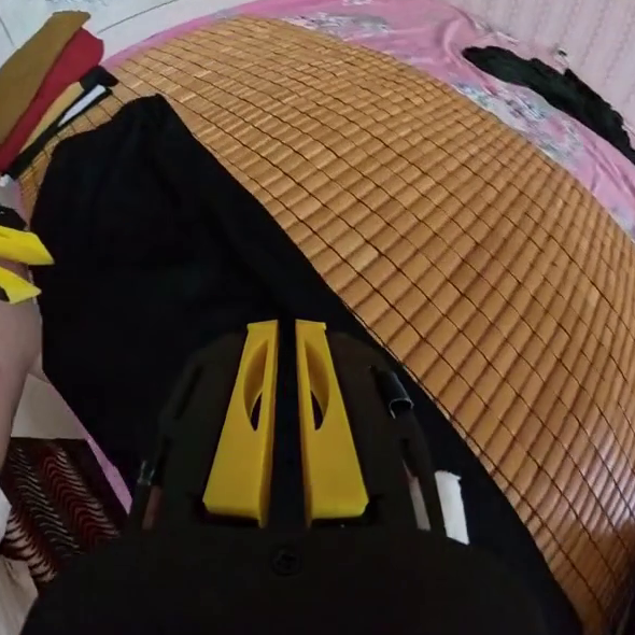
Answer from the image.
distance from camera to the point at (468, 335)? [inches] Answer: 13.5 inches
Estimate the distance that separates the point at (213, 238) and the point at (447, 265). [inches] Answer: 11.8 inches
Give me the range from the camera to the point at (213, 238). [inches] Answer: 13.7 inches
